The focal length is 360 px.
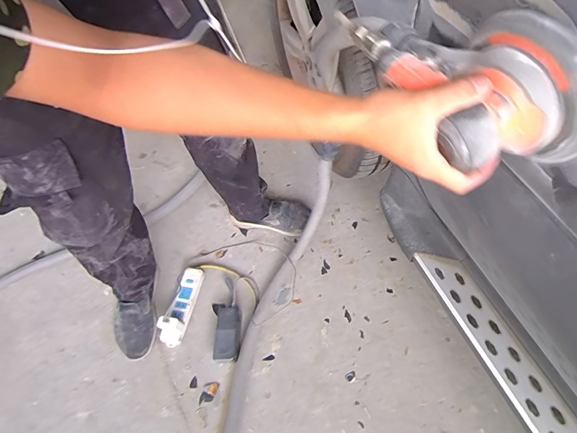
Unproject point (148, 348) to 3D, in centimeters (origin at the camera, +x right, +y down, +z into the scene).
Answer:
(-36.6, 34.8, 97.8)

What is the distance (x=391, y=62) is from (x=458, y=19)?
0.107 m

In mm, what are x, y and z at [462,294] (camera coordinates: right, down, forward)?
(330, 147, 654)

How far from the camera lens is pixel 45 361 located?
106.4 centimetres

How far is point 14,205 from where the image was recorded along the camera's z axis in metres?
0.587

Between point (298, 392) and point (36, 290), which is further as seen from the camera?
point (36, 290)

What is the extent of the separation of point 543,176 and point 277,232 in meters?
0.786

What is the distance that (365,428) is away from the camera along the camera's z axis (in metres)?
0.823

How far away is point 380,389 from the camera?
85.7 cm

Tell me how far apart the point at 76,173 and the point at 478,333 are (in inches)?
27.87

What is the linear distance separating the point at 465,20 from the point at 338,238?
0.734 meters

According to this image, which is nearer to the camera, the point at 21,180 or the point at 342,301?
the point at 21,180

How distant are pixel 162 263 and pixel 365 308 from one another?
615mm

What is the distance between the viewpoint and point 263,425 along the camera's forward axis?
861mm

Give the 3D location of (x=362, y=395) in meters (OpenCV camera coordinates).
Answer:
(0.181, 0.434, 0.857)

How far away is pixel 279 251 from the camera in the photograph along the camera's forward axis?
1.057 meters

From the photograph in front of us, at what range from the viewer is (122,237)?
0.780 metres

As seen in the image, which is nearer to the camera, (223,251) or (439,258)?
(439,258)

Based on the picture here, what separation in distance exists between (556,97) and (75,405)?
3.917ft

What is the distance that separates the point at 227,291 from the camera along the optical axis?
102.2 centimetres

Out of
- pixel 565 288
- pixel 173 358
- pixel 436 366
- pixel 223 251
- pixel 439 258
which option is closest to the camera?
pixel 565 288

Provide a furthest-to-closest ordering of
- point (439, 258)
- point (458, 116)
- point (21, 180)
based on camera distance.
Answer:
point (439, 258), point (21, 180), point (458, 116)

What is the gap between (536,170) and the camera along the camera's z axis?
362 mm
